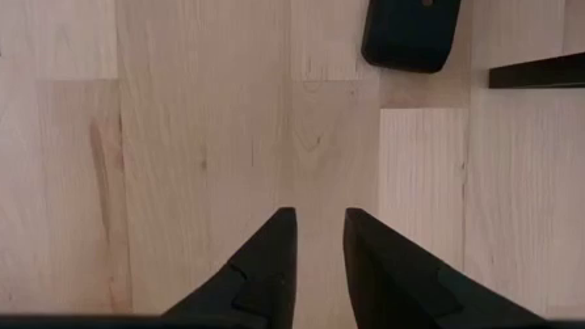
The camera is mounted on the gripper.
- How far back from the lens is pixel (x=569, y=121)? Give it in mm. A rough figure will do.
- Estimated at 230 mm.
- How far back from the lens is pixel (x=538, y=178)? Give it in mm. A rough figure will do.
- Estimated at 235 mm.
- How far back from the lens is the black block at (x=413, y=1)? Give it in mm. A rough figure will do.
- Estimated at 197 mm.
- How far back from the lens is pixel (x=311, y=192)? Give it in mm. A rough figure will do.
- Estimated at 237 mm.
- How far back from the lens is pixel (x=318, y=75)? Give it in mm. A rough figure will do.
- Estimated at 226 mm.
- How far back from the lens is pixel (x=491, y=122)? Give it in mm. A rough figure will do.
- Estimated at 230 mm.
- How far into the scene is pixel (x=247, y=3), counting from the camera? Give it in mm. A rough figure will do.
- 220 mm from the camera.
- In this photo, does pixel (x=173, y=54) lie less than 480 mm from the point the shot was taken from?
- Yes
